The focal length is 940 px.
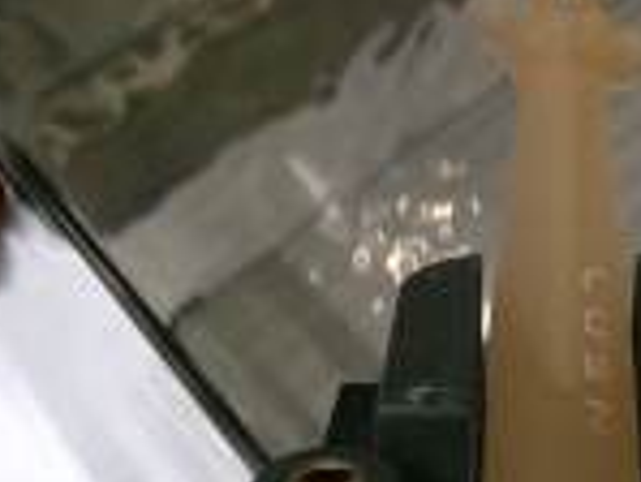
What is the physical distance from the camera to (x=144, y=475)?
214mm

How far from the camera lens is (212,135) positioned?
0.205 metres

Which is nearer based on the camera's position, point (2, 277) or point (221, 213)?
point (221, 213)

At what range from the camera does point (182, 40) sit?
185 mm

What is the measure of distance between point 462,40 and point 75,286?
0.116 metres

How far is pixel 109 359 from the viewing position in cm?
23.4

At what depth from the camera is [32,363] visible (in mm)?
238

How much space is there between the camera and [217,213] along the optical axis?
220 millimetres

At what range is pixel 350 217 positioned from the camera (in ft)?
0.789

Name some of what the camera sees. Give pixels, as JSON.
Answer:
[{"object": "small spoon", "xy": [557, 243]}]

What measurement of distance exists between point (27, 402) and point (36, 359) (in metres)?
0.011

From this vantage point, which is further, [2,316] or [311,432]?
[2,316]

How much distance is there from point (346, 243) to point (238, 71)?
0.057 meters

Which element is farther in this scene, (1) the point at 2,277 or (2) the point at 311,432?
(1) the point at 2,277

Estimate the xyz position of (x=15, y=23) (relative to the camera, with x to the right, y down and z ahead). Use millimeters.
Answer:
(-61, -44, 202)

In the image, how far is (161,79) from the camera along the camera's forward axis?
0.187m

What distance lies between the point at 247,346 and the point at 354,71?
2.73 inches

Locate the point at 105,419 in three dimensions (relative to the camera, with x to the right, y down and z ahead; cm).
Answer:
(-4.8, 4.1, 22.4)
